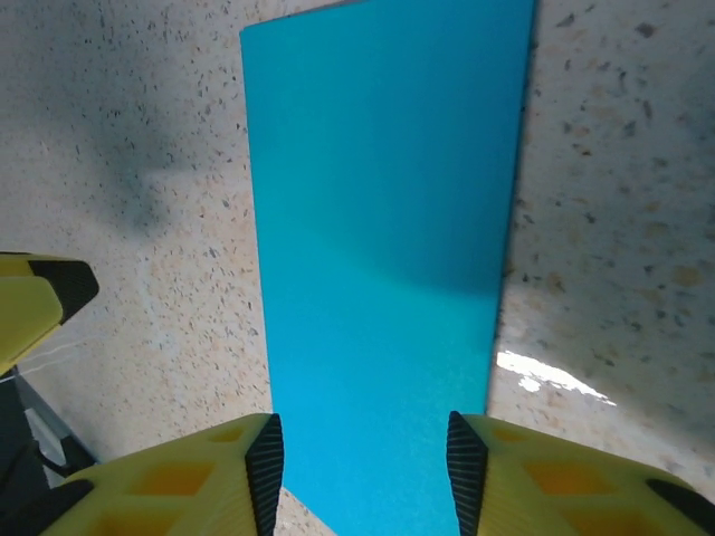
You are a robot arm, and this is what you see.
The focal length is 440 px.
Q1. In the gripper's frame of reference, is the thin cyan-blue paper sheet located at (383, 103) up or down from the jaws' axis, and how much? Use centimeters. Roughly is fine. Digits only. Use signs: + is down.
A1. -6

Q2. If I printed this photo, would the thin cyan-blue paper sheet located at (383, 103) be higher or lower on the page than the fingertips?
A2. higher

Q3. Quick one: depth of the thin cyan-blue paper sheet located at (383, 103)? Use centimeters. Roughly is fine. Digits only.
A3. 11

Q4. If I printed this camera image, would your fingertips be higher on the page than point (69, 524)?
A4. yes

